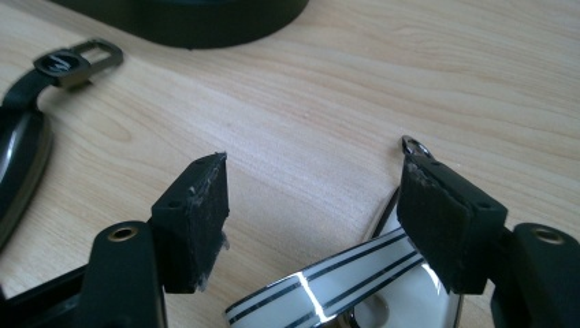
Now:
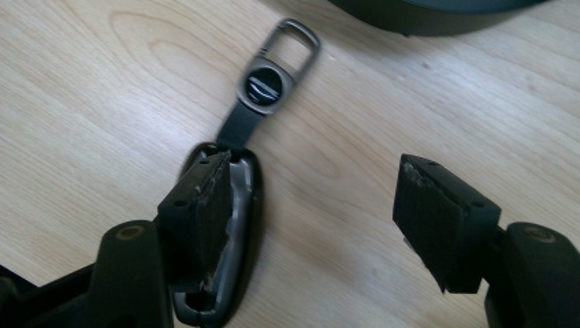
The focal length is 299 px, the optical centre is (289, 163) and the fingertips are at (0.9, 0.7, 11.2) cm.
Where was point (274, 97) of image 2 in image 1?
[69, 68]
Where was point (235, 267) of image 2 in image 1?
out of view
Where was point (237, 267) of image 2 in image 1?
out of view
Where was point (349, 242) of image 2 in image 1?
[134, 198]
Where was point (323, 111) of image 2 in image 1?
[122, 94]
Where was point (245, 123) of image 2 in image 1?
[35, 83]
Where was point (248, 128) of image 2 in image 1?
[38, 86]
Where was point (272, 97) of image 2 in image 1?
[67, 69]
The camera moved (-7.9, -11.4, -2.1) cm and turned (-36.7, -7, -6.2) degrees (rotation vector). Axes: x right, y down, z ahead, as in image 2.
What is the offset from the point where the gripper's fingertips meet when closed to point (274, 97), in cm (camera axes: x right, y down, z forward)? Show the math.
Same point in image 1: (69, 68)
Lens distortion: small
With the camera's turn undone = (69, 68) rotated by (36.7, 7, 6.2) degrees = (37, -262)
Parallax in y = -262 - 97 = -359 px
Pixels from centre = -262 - 163 = -425 px
Depth = (focal length * move down - pixels from centre * move ahead) / parallax = (299 * (-11.4) - (-425) * (-2.1)) / (-359) = (-3408.6 - 892.5) / (-359) = -4301.1 / (-359) = 12.0 cm
Right of the camera = (x - centre x) * depth / focal length = (274 - 289) * 12.0 / 299 = -0.6 cm
Down from the camera = (y - centre y) * depth / focal length = (97 - 163) * 12.0 / 299 = -2.6 cm
Offset = (right, down, depth) - fingertips = (-0.6, -2.6, 12.0) - (0.9, 0.7, 11.2) = (-1.5, -3.3, 0.8) cm
If I closed now, would that point be between the fingertips? no
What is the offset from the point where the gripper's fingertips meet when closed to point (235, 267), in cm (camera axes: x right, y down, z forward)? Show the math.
Same point in image 1: out of view, so can't triangulate
Depth by eye: about 13.3 cm
Right of the camera = (x - centre x) * depth / focal length = (235 - 289) * 13.3 / 299 = -2.4 cm
Down from the camera = (y - centre y) * depth / focal length = (267 - 163) * 13.3 / 299 = 4.6 cm
Offset = (right, down, depth) - fingertips = (-2.4, 4.6, 13.3) - (0.9, 0.7, 11.2) = (-3.3, 3.9, 2.1) cm
If I closed now, would that point be between the fingertips? no
